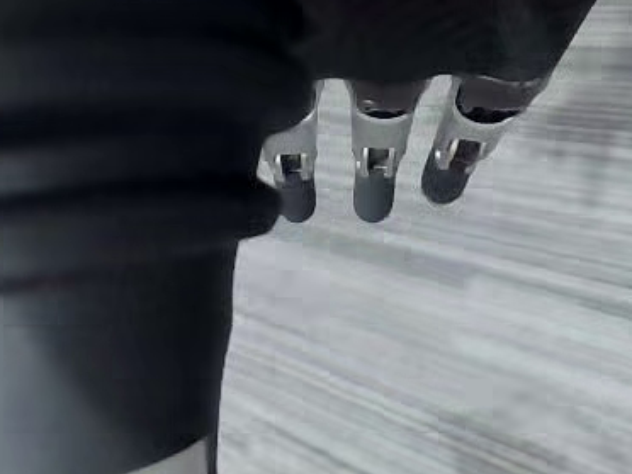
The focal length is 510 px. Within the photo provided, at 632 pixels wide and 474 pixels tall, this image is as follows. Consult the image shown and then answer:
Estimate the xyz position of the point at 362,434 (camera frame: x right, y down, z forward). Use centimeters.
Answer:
(6.0, 24.9, 62.0)

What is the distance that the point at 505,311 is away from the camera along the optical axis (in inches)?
22.29

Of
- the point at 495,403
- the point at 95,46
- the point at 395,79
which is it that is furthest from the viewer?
the point at 495,403

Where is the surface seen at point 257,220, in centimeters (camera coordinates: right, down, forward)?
(-0.7, -0.2, 6.5)

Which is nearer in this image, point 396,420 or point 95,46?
point 95,46

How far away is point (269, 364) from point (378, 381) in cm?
17.1

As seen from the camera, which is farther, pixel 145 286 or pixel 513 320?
pixel 513 320

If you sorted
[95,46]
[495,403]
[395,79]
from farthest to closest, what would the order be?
[495,403] > [395,79] > [95,46]

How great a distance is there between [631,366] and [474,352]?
0.499 ft

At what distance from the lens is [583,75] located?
58.1cm

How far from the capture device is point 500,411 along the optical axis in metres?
0.543

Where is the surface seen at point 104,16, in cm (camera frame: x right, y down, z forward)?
(-1.8, -1.8, 4.7)

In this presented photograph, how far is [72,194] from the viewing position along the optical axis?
49 millimetres

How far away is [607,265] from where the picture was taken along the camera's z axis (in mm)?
526

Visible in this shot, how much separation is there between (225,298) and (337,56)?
4.3cm

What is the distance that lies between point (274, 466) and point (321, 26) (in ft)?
2.285

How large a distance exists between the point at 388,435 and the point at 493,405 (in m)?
0.134

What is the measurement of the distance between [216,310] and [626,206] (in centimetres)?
57.1

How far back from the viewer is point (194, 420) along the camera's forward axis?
0.059 meters

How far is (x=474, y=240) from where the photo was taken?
60.2 centimetres

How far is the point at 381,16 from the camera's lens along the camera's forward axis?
3.04 inches

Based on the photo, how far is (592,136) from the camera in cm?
56.3

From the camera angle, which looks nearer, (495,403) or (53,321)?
(53,321)
